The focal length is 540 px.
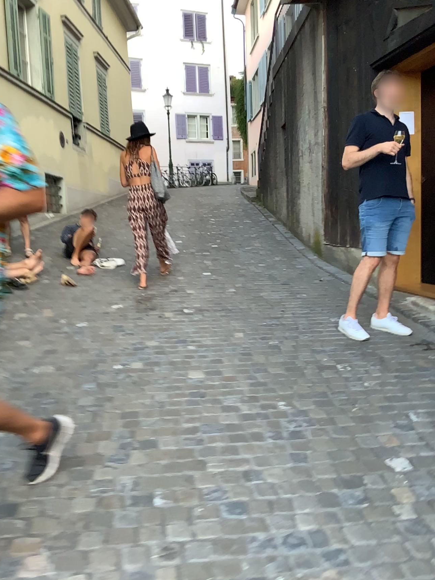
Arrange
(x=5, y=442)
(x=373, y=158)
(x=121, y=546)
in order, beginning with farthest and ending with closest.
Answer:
(x=373, y=158) > (x=5, y=442) > (x=121, y=546)

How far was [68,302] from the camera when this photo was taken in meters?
4.55

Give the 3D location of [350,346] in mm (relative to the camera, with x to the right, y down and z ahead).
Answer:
(923, 390, 3778)

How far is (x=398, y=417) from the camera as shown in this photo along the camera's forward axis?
108 inches

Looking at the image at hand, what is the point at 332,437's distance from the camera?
8.34 ft

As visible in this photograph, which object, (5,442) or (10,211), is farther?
(5,442)

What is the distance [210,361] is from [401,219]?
69.3 inches

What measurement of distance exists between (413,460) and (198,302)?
2.65 metres

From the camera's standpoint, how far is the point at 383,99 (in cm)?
390

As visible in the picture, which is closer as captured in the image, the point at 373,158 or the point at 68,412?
the point at 68,412

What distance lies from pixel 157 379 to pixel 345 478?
53.7 inches

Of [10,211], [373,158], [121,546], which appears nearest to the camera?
[10,211]

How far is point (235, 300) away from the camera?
15.8ft

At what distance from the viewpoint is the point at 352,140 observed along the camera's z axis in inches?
154

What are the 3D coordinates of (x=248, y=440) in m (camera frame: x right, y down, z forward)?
(0.15, 0.70, 2.53)

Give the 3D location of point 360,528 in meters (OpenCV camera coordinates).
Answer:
(0.50, 0.84, 1.93)

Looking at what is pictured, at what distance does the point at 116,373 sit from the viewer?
3313 millimetres

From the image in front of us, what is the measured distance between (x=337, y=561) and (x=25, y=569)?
0.99m

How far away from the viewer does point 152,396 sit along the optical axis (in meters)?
2.99

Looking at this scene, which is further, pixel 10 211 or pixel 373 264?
pixel 373 264

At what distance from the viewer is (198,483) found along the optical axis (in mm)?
2193

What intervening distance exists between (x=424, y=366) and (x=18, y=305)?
3.10 m

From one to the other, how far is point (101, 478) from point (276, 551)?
79 centimetres
